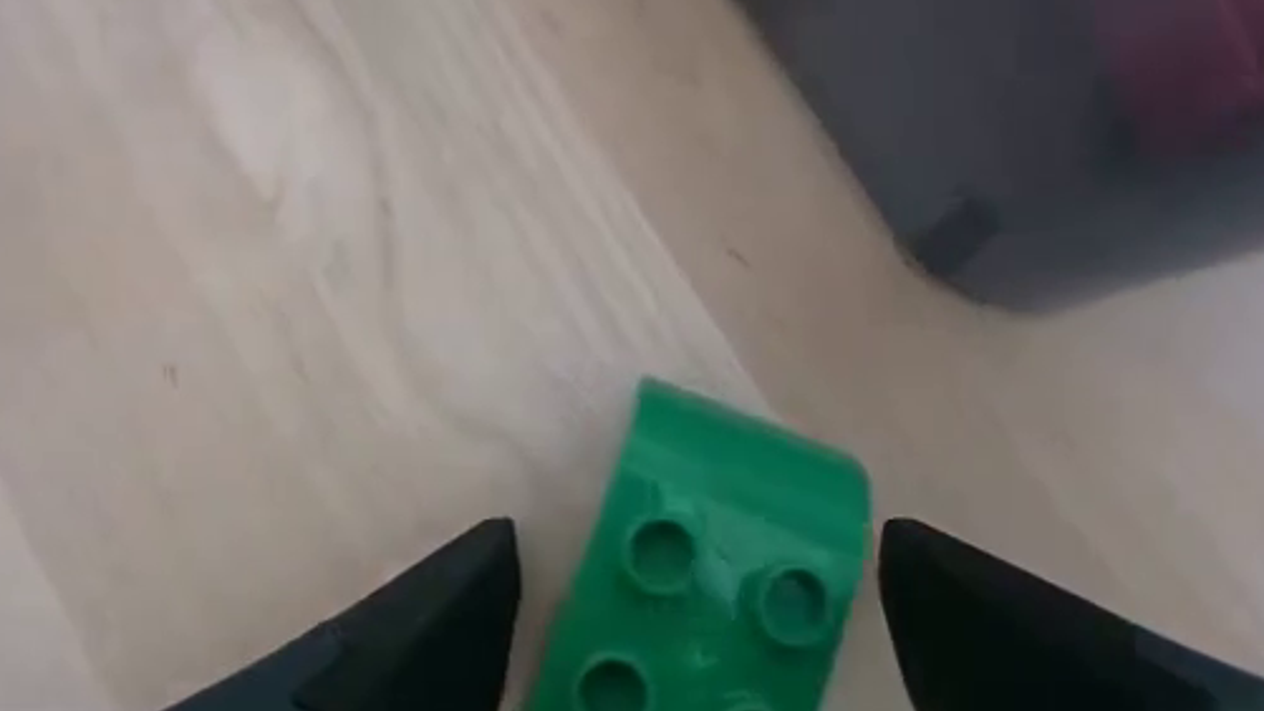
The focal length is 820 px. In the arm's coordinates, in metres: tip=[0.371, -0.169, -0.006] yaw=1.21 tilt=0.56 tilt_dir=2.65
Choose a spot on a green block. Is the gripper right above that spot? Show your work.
Green block: pixel (700, 603)
Going straight down, the gripper lands at: (695, 552)
Offset right in the image ≈ -0.003 m
Offset up in the image ≈ -0.006 m
Image right, in the arm's axes = (cos(yaw), sin(yaw)) = (cos(1.21), sin(1.21)) = (0.353, 0.936)
Image up, in the arm's axes = (-sin(yaw), cos(yaw)) = (-0.936, 0.353)
Move = offset right × image right + offset up × image up = -0.003 × (0.353, 0.936) + (-0.006) × (-0.936, 0.353) = (0.005, -0.005) m
New position = tip + move = (0.371, -0.169) + (0.005, -0.005) = (0.376, -0.174) m
Distance to move = √(0.005² + (-0.005)²) = 0.007 m
Lined up (within 0.02 m)? 0.007 < 0.02, so yes
